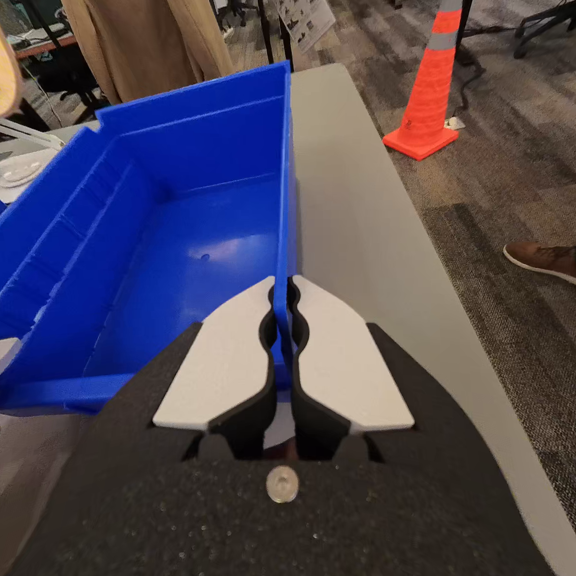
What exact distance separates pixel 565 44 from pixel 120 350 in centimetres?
318.7

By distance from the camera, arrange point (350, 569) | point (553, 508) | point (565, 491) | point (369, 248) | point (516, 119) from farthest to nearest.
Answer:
point (516, 119), point (565, 491), point (369, 248), point (553, 508), point (350, 569)

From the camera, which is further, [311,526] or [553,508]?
[553,508]

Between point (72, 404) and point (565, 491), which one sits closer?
point (72, 404)

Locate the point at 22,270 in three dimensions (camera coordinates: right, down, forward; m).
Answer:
(-0.194, -0.012, 0.194)

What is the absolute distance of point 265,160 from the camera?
1.053 ft

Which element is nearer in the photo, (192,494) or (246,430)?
(192,494)

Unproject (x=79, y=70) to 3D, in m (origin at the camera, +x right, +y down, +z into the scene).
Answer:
(-1.591, -1.655, 2.098)

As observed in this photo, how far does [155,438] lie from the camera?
5.9cm

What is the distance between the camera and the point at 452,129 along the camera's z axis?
157.5 centimetres

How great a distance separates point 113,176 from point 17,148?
0.50 meters

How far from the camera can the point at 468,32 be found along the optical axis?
88.80 inches

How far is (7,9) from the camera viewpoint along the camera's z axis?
7.851 ft

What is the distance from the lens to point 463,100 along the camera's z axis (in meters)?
1.74

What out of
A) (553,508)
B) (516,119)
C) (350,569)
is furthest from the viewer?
(516,119)

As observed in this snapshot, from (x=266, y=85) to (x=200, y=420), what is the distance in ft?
1.00

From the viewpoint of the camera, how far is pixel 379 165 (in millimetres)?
322

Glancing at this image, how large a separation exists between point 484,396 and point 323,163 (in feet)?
0.98

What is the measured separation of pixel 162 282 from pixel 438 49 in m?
1.63

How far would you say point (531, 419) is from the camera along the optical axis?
741mm

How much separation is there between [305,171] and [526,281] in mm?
1070

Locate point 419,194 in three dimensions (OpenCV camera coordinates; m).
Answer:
(0.646, -0.457, 1.340)

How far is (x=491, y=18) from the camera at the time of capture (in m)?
2.44
